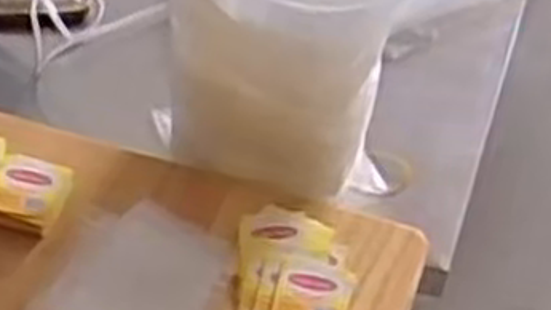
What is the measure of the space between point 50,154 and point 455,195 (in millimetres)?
284

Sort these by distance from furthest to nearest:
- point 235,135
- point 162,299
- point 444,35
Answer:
1. point 444,35
2. point 235,135
3. point 162,299

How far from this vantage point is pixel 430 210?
0.836 m

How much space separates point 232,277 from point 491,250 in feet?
2.329

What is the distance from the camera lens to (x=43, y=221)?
74.6cm

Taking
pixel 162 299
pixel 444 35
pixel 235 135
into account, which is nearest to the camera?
pixel 162 299

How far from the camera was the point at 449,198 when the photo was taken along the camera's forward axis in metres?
0.843

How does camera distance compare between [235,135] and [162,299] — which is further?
[235,135]

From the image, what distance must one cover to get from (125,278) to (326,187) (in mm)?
157

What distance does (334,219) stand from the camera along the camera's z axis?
758 millimetres

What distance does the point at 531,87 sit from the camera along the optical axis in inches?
60.25

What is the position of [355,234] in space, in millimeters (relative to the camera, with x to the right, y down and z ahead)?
(50, 50, 754)

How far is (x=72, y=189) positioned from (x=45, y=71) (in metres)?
0.186

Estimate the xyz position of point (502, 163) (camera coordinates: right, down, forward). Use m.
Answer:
(0.275, 0.011, 1.455)

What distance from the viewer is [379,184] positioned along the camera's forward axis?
2.781 feet

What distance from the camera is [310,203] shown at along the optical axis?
2.525ft

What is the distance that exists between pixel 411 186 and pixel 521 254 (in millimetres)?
565

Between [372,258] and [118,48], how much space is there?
0.301 m

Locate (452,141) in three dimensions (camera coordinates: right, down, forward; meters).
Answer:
(0.134, -0.010, 0.905)

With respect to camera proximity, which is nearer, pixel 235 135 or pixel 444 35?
pixel 235 135

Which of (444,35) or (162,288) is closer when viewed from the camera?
(162,288)

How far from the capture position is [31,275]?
722 mm

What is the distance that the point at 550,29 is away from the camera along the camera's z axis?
1593 mm
